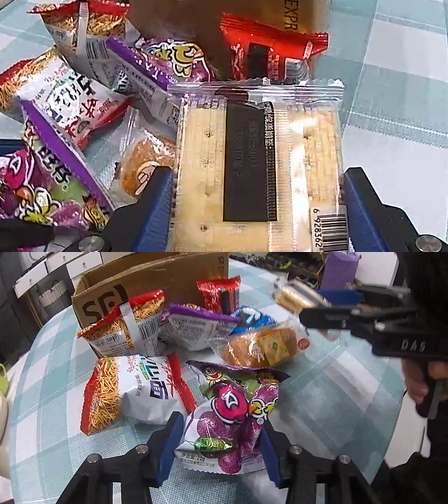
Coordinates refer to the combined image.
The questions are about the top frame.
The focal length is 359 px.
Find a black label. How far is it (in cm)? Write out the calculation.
Location: (256, 179)
Edges: (224, 161), (274, 161)
Size in the image = 274 - 224 = 50 px
True size ~ 1.7 cm
Distance from the camera = focal length * true size / size in the image = 359 * 1.7 / 50 = 12.2 cm
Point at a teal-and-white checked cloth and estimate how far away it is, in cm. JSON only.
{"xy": [445, 44], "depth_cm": 35.6}
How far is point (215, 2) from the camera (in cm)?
26.7
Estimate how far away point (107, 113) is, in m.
0.263
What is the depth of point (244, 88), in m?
0.133
